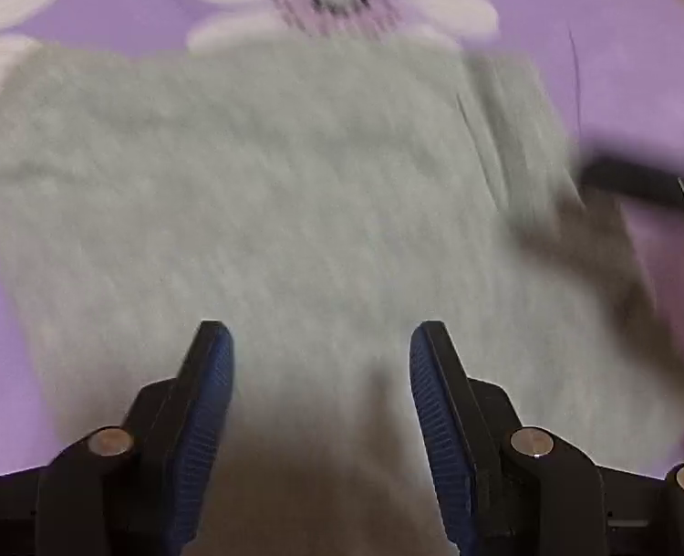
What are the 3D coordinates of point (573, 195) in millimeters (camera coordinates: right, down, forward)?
(97, -32, 221)

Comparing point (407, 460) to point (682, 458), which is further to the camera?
point (682, 458)

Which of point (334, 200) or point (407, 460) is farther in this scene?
point (334, 200)

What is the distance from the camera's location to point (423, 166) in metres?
0.20

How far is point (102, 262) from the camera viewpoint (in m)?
0.15

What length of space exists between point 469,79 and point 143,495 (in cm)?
21.3

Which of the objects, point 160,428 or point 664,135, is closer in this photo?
point 160,428

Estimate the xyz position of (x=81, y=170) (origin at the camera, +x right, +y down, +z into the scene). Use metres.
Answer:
(-0.085, -0.033, 0.167)

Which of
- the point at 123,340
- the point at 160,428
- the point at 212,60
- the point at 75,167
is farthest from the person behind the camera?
the point at 212,60

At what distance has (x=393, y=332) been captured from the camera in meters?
0.17

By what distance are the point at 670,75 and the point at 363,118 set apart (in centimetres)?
32.8

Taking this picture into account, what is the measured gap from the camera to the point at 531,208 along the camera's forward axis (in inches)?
8.46

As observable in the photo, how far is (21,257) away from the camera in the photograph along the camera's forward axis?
157mm

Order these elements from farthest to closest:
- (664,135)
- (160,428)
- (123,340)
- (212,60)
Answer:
(664,135), (212,60), (123,340), (160,428)

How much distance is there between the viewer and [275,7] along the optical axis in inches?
12.60

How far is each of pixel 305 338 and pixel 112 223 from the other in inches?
2.67

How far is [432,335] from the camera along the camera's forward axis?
113 millimetres

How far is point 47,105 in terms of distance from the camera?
0.18 meters

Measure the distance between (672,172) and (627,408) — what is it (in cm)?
8.9

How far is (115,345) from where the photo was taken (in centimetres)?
14.6

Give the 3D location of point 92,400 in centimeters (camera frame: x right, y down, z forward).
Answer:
(-6.6, 3.5, 13.9)

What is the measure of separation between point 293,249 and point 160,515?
0.372 feet

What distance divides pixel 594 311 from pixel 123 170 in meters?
0.18
